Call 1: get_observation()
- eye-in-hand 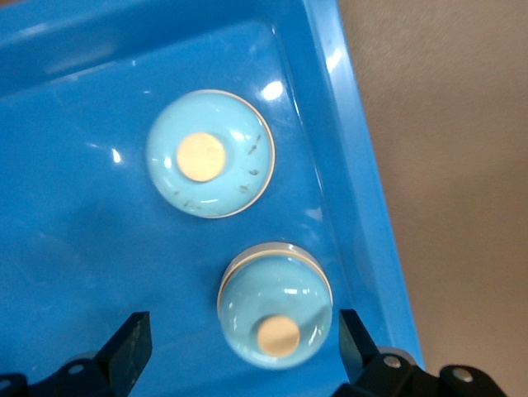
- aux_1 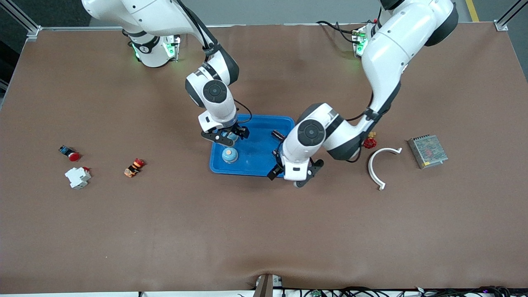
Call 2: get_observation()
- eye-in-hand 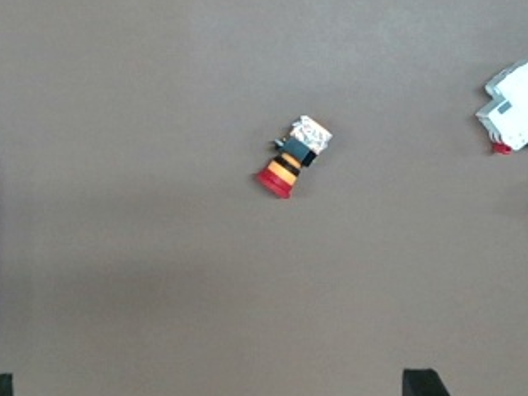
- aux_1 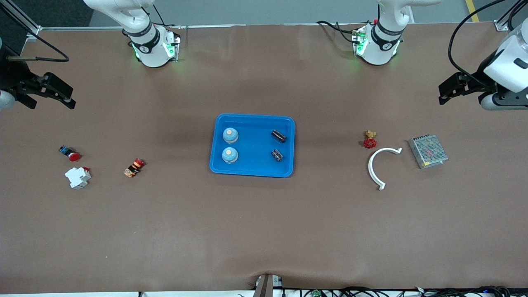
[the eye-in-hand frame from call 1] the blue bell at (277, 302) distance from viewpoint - 15 centimetres.
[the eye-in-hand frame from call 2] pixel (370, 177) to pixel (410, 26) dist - 15 centimetres.
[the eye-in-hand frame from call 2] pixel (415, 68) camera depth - 63 centimetres.
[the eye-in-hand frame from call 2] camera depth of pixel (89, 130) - 64 centimetres.
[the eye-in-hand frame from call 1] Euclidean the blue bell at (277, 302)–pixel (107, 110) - 13 centimetres.
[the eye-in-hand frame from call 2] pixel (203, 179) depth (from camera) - 65 centimetres.
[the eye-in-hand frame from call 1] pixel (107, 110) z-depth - 17 centimetres.
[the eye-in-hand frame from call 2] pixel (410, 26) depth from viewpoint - 63 centimetres.
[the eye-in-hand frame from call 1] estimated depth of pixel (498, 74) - 17 centimetres.
